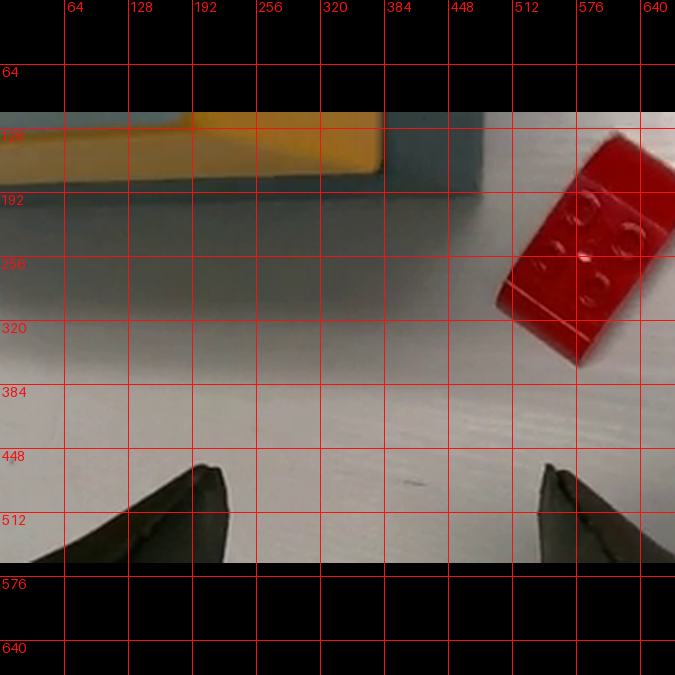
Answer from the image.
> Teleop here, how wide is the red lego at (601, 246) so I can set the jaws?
3.2 cm
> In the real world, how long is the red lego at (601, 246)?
6.1 cm
